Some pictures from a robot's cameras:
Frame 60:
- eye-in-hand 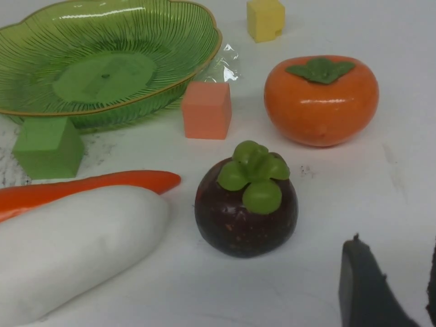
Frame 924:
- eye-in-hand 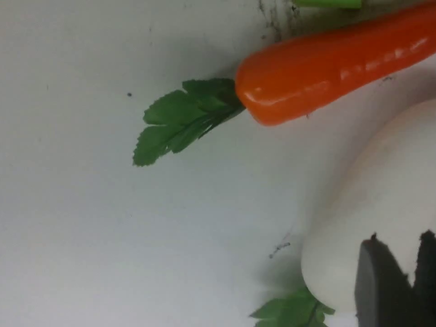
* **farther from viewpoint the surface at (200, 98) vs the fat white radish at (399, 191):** the surface at (200, 98)
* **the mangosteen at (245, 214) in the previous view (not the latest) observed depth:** 224 mm
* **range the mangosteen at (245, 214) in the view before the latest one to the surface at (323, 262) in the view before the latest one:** 64 mm
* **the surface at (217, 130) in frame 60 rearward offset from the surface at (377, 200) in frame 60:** 55 mm
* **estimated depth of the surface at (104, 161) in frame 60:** 335 mm
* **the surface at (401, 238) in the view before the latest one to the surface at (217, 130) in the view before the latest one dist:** 160 mm
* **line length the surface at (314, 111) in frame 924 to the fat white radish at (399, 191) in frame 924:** 60 mm
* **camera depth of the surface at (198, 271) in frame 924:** 274 mm
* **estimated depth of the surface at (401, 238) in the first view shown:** 256 mm
